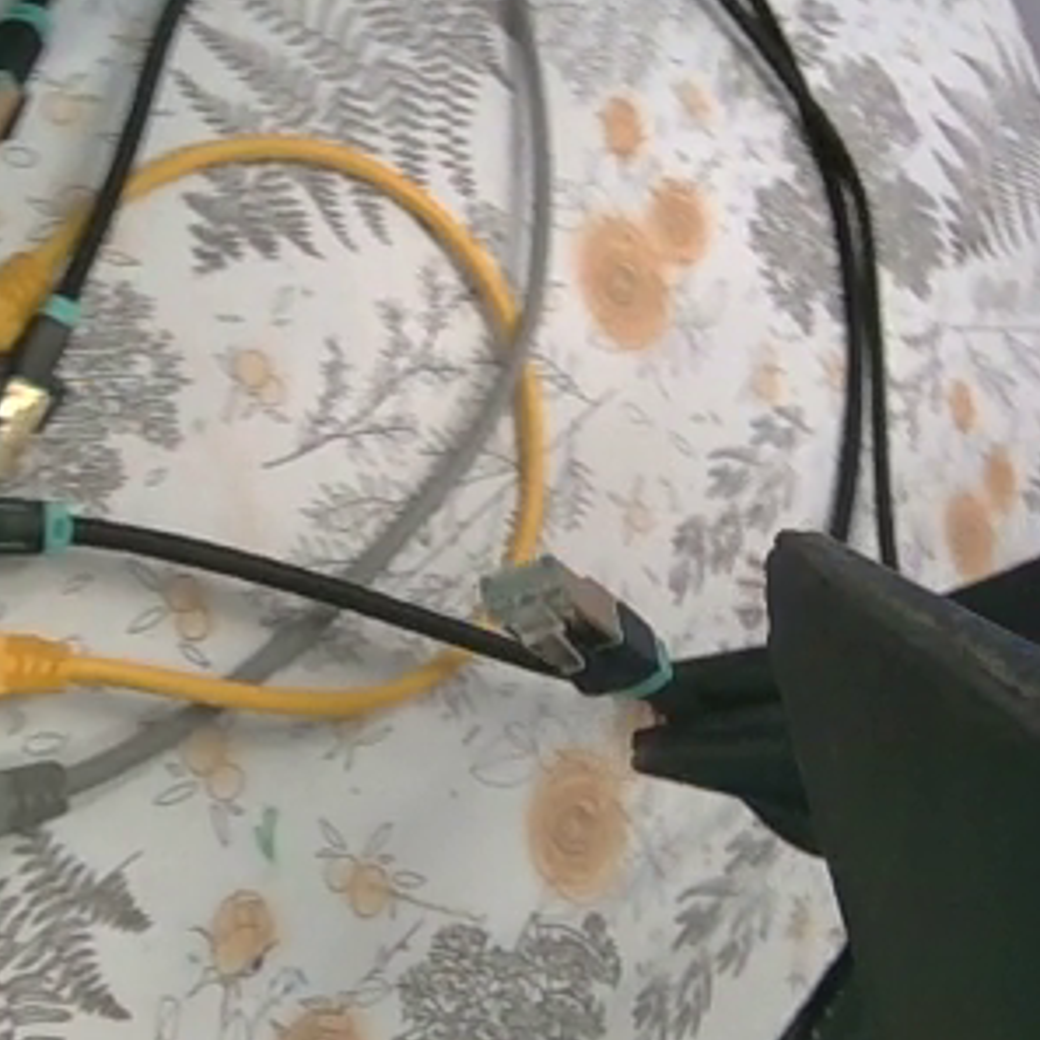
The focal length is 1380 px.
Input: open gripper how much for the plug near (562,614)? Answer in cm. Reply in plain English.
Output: Just about 1.4 cm.
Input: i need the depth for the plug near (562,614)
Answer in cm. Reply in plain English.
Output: Close to 19.3 cm.
